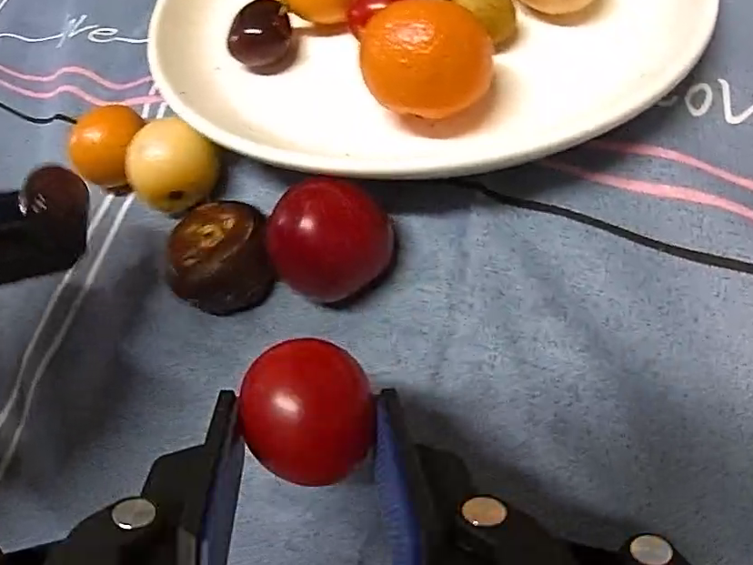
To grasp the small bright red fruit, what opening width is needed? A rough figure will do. Around 0.03m.
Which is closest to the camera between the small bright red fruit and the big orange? The small bright red fruit.
